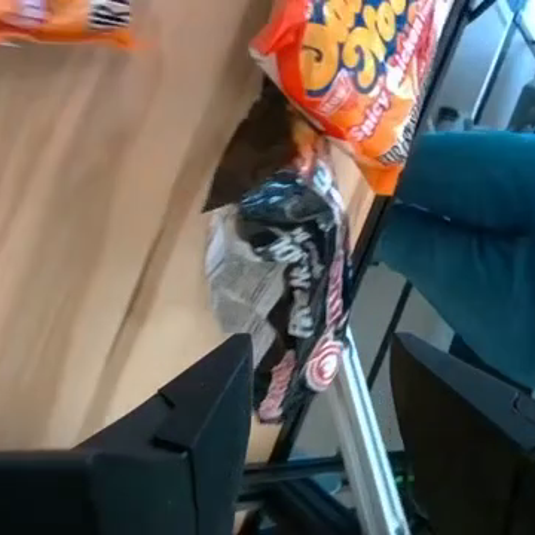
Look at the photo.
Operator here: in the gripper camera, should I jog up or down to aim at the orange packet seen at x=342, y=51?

Up

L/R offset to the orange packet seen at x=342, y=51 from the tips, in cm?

1.8 cm right

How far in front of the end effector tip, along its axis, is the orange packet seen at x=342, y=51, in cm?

Approximately 13.4 cm

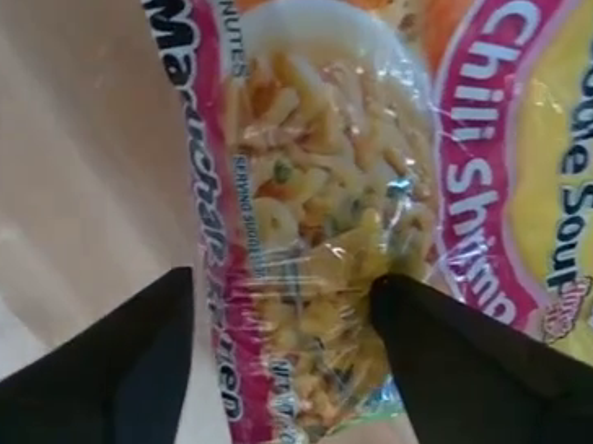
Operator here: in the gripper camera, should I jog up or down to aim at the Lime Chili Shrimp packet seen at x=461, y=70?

Up

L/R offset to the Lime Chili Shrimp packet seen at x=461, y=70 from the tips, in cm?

2.7 cm right

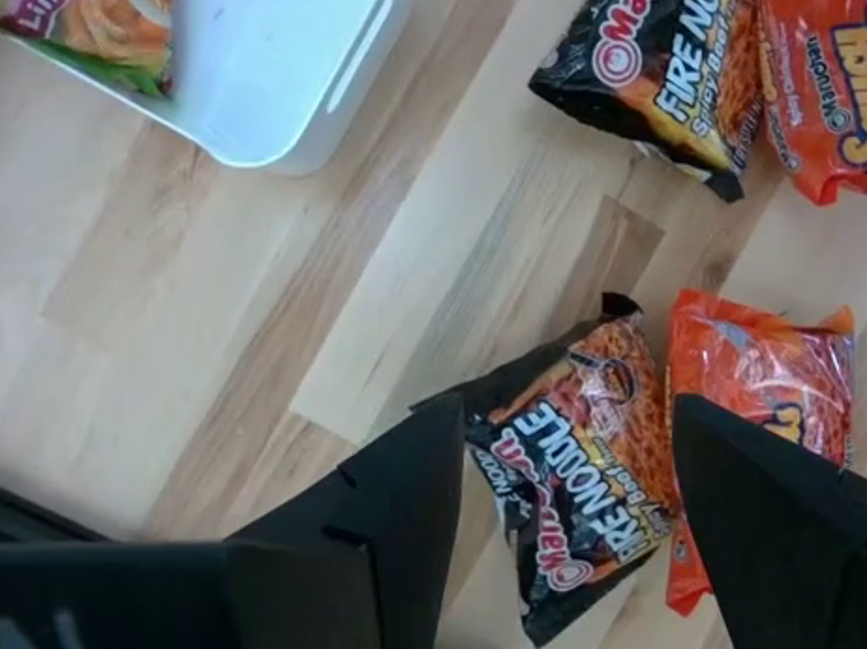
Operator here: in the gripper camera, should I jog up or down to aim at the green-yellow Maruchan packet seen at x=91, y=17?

Up

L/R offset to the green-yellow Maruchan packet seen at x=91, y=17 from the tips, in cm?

18.8 cm left

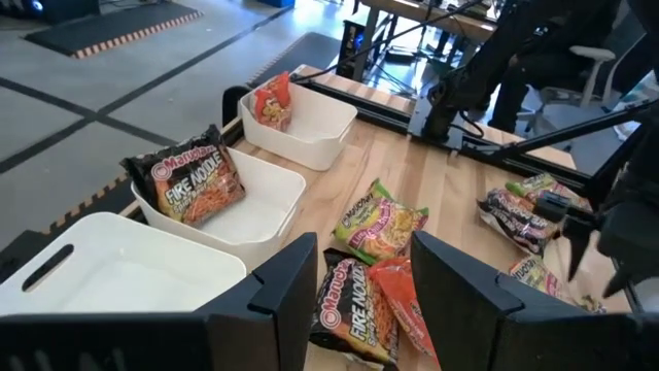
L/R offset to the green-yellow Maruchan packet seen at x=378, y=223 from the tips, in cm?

5.9 cm right

